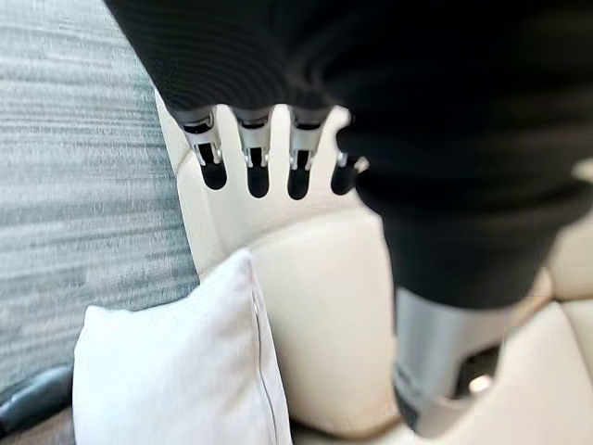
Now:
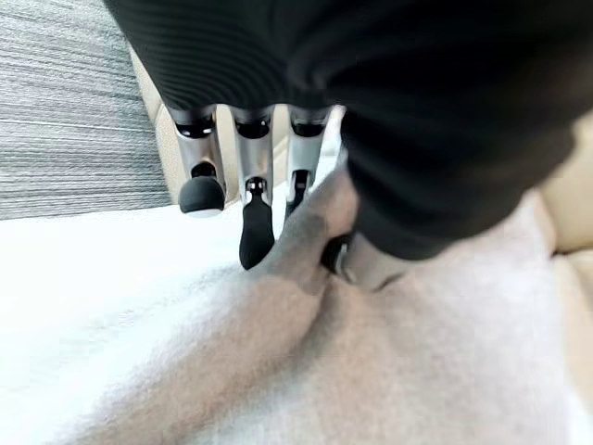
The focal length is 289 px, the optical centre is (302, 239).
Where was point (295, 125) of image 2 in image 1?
on the gripper
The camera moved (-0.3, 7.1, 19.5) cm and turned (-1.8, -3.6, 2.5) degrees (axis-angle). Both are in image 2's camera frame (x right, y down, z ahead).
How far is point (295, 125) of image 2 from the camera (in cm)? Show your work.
Same point in image 1: it moves with the camera, so can't triangulate
Depth ≈ 12.5 cm
